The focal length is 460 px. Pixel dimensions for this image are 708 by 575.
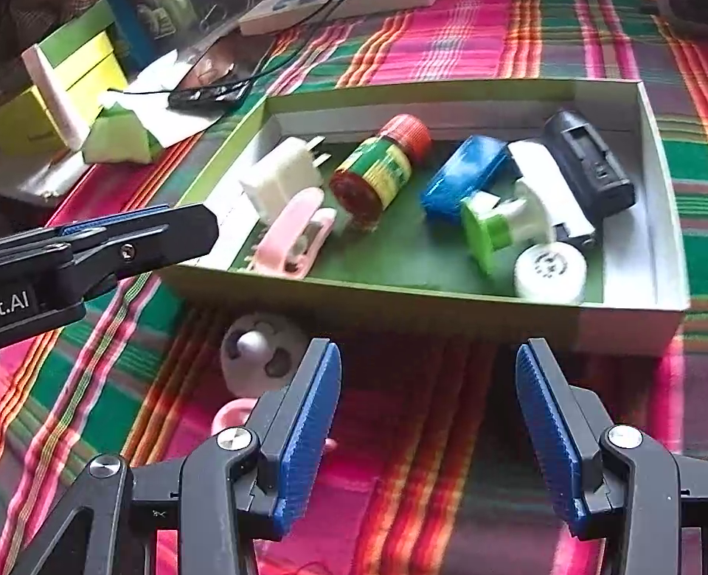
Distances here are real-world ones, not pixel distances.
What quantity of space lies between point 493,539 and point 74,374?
9.58 inches

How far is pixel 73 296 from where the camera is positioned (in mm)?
113

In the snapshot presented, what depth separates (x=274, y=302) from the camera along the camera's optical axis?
196mm

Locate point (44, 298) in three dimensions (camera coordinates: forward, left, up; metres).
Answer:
(0.106, 0.087, -0.006)

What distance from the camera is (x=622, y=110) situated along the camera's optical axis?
0.662 feet

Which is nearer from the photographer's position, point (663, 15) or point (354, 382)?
point (354, 382)

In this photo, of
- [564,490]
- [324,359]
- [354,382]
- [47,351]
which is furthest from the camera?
[47,351]

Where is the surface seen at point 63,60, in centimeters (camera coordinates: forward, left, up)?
(45.3, 39.8, 27.6)

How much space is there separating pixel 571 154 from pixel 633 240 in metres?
0.052

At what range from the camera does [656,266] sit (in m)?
0.160

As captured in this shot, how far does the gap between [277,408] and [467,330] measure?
0.095 meters

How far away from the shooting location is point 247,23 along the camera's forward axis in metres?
0.493

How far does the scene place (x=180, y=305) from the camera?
24.2cm

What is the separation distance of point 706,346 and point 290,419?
156 millimetres

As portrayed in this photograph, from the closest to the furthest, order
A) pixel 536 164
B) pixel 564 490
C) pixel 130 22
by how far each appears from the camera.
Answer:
pixel 564 490, pixel 536 164, pixel 130 22

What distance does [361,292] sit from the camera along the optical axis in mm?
165

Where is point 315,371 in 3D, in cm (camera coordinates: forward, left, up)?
(10.4, 0.9, -1.9)

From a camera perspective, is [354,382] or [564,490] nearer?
[564,490]

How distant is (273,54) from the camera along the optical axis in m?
0.436

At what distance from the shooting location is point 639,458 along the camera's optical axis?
0.065 metres

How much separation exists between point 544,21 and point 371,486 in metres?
0.390

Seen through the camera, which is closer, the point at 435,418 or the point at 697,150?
the point at 435,418

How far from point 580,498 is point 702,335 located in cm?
12.3
